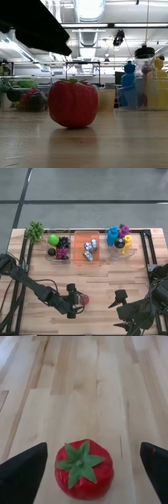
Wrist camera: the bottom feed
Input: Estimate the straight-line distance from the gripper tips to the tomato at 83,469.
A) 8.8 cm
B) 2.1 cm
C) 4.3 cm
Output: C)
